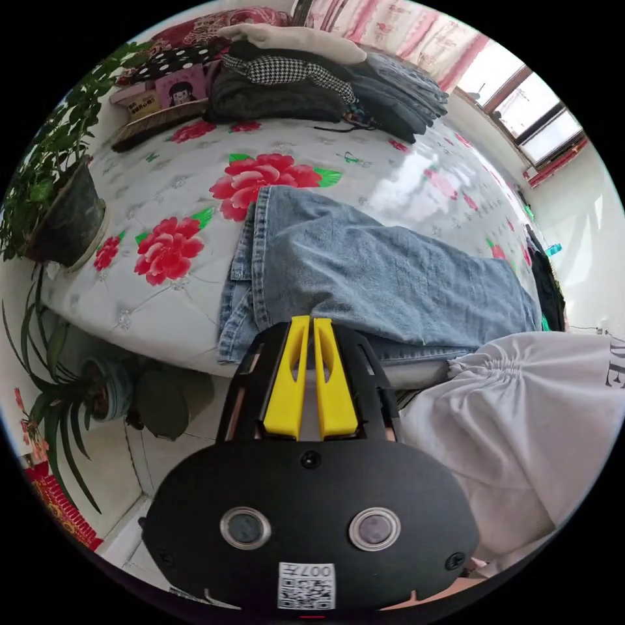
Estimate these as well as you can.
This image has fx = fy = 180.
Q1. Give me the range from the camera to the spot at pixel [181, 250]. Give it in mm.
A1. Roughly 248 mm.

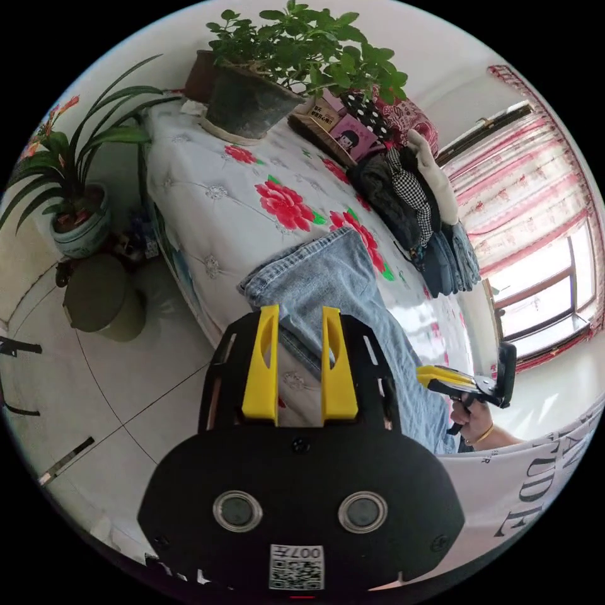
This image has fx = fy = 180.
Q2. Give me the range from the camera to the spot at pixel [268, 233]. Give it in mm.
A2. Roughly 266 mm.

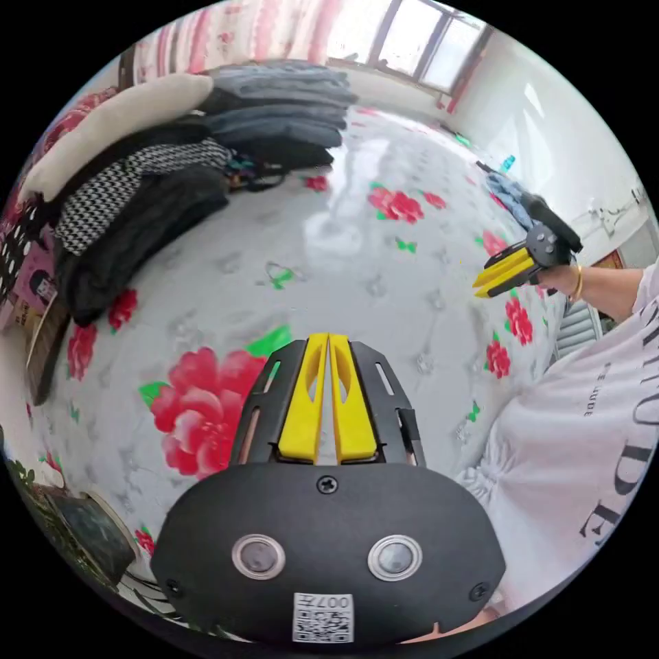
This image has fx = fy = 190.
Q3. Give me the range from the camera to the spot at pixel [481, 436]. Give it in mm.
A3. Roughly 253 mm.

